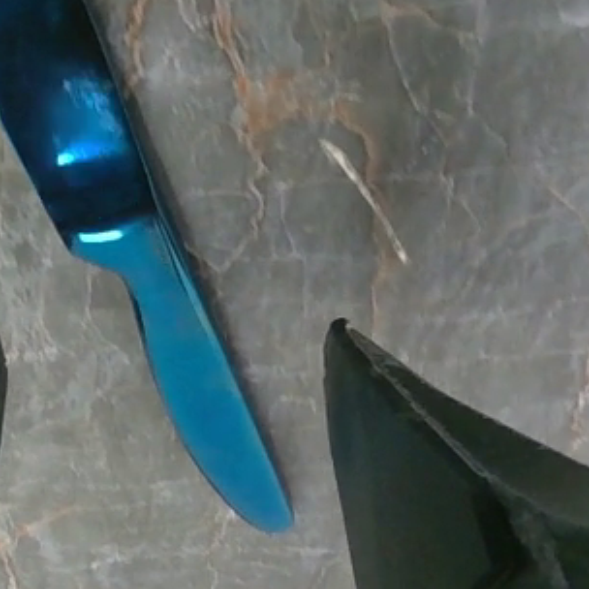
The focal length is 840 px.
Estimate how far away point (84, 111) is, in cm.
13.4
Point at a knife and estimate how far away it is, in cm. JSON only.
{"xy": [53, 93], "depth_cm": 13.2}
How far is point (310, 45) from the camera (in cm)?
13.0
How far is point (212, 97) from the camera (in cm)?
13.5
